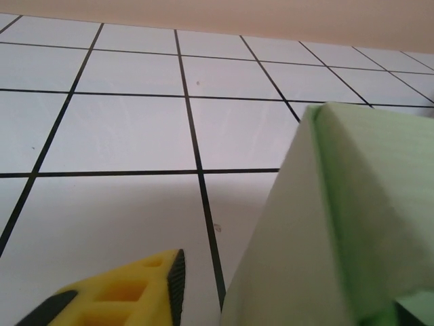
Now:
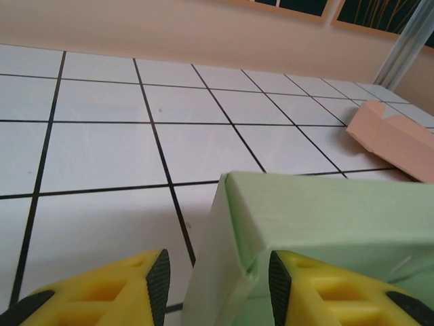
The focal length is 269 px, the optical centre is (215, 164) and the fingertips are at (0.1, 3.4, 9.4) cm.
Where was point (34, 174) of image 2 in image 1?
[38, 150]
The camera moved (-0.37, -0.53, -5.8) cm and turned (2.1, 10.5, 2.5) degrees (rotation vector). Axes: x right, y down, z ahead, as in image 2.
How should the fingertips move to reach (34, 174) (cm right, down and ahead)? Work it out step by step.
In image 1: (38, 150)
Lens distortion: small
Corrected for the turn = (38, 150) rotated by (-2.1, -10.5, -2.5) degrees = (-43, 169)
Parallax in x = -43 − 34 = -77 px
Pixels from centre = -43 − 215 = -258 px
Depth = (focal length × move right − pixels from centre × move ahead) / parallax = (269 × (-0.37) − (-258) × (-5.8)) / (-77) = (-99.53 − 1496.4) / (-77) = -1595.93 / (-77) = 20.7 cm
Right of the camera ≈ -14.1 cm
Down from the camera ≈ 0.8 cm
From the fingertips = (right, down, depth) − fingertips = (-14.1, 0.8, 20.7) − (0.1, 3.4, 9.4) = (-14.2, -2.6, 11.3) cm
Would closing now pinch that exact spot? no
